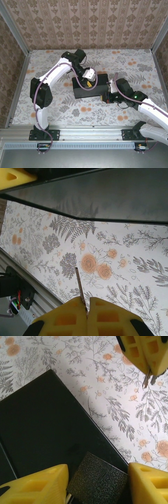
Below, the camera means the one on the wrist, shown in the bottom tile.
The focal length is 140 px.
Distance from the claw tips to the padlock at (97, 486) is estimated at 1.1 cm.
